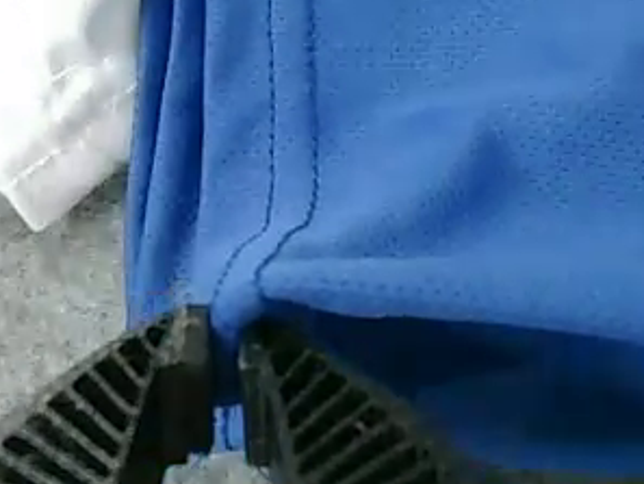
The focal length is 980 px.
Let me know the depth of the surface at 109,53. Report lengths in cm.
Answer: 14.8cm.
What is the distance between the camera and the surface at 367,64? Report lengths in cm.
Answer: 13.5cm.
distance camera the surface at 580,77
Report lengths in cm.
Answer: 12.7cm.
Does the camera see the surface at 328,424 at a greater distance than the surface at 42,72? Write 1 for yes and 0 for no.
Answer: 0
Please report the distance between the lens and the surface at 389,265. Report lengths in cm.
Answer: 12.0cm.
Quick check: how far is the surface at 42,72 from the surface at 328,424? Report lengths in cm.
Answer: 7.5cm.
